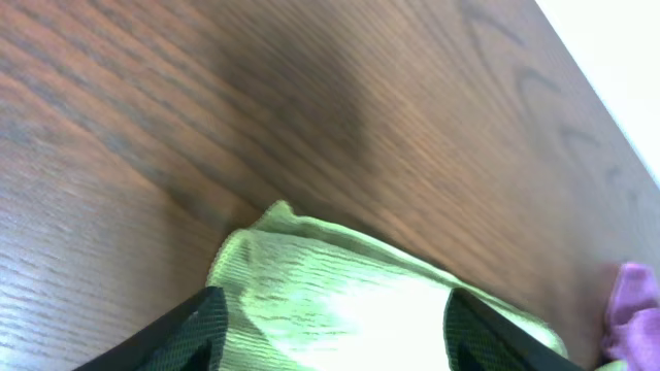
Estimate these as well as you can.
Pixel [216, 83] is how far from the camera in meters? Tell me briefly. Looks like 0.168 metres.
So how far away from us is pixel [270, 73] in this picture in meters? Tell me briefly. 0.185 metres or so.
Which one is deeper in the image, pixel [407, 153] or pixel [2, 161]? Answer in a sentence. It would be pixel [407, 153].
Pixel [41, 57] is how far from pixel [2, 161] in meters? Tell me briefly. About 0.043 metres apart.
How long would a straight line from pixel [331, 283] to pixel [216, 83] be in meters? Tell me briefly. 0.124 metres
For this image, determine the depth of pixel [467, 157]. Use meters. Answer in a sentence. It's about 0.278 metres away.
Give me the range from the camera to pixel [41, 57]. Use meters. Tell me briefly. 0.131 metres.
